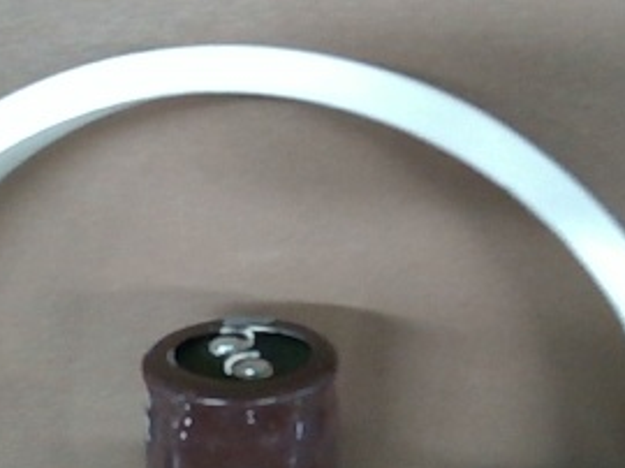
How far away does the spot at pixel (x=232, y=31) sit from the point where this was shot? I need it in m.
It's 0.157 m away.

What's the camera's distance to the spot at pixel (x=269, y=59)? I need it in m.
Looks like 0.137 m.

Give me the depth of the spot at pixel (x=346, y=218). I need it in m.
Looks like 0.161 m.

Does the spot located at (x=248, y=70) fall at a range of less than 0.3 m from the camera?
Yes.

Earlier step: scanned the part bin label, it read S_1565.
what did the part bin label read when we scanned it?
S_1565

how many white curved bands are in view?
There is one white curved band.

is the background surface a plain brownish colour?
Yes, the background is plain and brownish.

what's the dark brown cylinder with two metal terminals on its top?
A capacitor, by the look of it.

